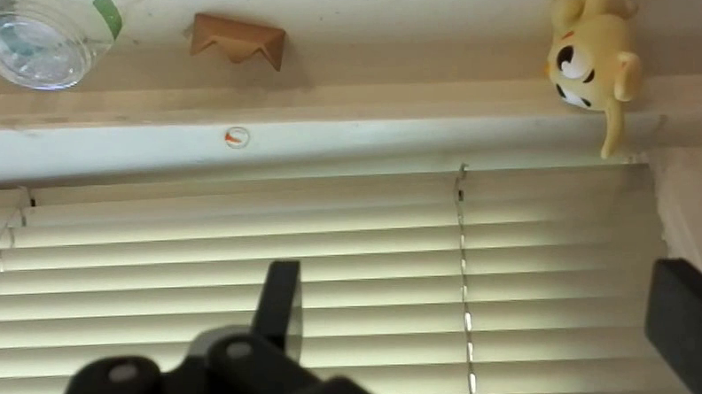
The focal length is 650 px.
Input: Which would the camera see as farther away: the spot at (x=565, y=160) or the spot at (x=408, y=383)? Tell me briefly.
Output: The spot at (x=565, y=160).
Input: Give me the range from the camera to the spot at (x=196, y=28). [centimetres] Answer in a sentence.
Output: It's about 45.3 centimetres away.
Input: what depth is the spot at (x=456, y=141) at
[centimetres] Tell me briefly.
Output: Depth: 45.7 centimetres.
Input: What distance separates the spot at (x=673, y=235) from the camera? [centimetres] Answer in a sentence.
Output: That's 41.9 centimetres.
Input: what's the real distance the spot at (x=673, y=235) to the spot at (x=408, y=383)
[centimetres] Answer in a sentence.
Output: They're about 19.6 centimetres apart.
Input: How much distance separates the camera from the spot at (x=324, y=142)? [centimetres] Tell me briefly.
Output: Looks like 46.2 centimetres.
